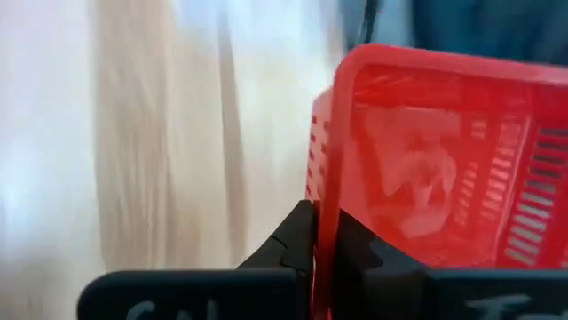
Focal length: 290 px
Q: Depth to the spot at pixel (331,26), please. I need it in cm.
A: 32.2cm
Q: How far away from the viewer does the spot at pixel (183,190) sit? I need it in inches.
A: 8.9in
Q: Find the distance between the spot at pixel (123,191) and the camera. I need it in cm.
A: 20.4cm
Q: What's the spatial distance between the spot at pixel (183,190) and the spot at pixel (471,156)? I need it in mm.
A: 201mm
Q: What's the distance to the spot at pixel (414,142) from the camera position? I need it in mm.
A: 166mm
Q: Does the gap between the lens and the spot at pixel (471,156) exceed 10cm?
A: yes
